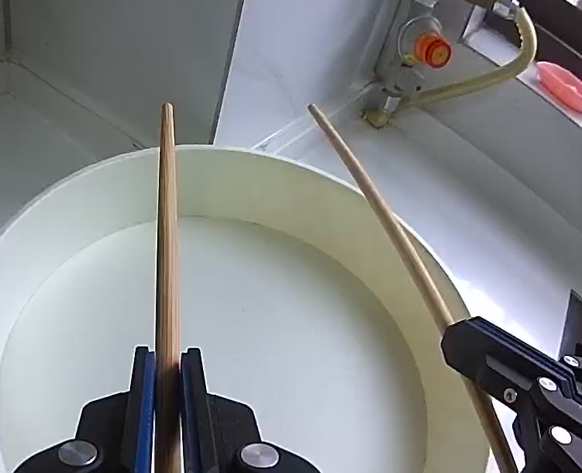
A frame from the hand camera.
How far from the surface at (273,333) is the surface at (49,404)? Tell me briefly.
Answer:
~5.5 in
Please compare the surface at (461,139) and the surface at (195,67) and say which is nearer to the camera. Answer in a sentence.
Answer:
The surface at (195,67) is closer to the camera.
The surface at (498,330) and the surface at (195,67): distance? Tell me briefly.
Answer:
Roughly 9.3 in in a straight line.
From the camera's point of view, how much farther is the surface at (273,333) than the surface at (538,383)? Answer in a sentence.
Answer:
The gap is 6.2 in.
